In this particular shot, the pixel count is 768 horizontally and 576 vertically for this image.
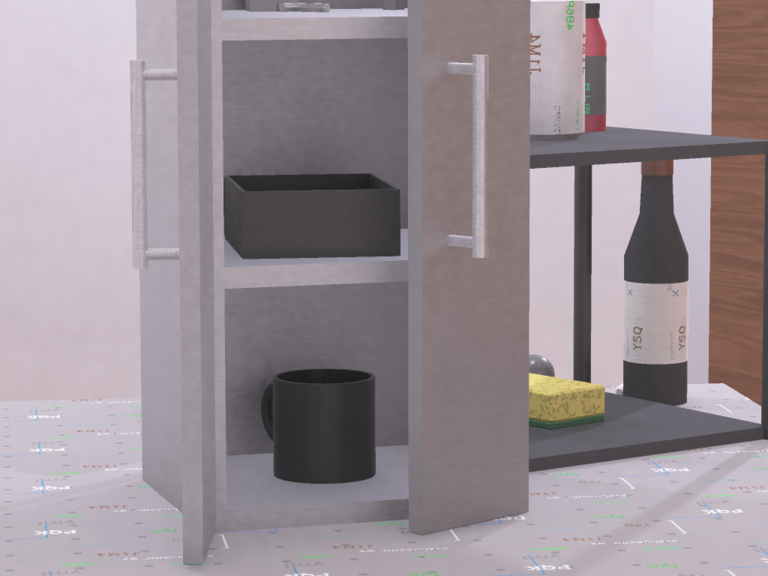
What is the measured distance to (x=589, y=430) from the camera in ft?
7.96

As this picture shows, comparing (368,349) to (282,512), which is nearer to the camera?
(282,512)

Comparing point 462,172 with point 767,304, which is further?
point 767,304

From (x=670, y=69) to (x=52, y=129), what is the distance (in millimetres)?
1788

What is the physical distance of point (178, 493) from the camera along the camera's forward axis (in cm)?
214.7

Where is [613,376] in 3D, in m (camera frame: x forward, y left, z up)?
(3.099, -0.252, -0.098)

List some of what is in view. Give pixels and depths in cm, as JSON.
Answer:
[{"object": "bottle", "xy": [656, 295], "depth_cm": 259.7}, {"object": "bin", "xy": [312, 216], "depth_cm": 209.9}]

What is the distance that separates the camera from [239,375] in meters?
2.28

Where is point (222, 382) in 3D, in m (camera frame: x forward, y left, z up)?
(2.055, 0.118, -0.069)

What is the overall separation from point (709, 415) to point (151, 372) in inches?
21.72

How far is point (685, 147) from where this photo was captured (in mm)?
2356

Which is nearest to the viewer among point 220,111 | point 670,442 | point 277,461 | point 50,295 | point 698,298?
point 220,111

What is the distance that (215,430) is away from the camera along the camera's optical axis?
6.751 ft

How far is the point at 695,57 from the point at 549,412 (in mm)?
2223

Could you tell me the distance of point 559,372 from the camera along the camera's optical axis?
309.0 cm

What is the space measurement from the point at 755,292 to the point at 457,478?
466.8cm

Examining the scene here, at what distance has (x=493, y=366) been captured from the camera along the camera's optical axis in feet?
6.83

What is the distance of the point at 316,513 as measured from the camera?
208.9cm
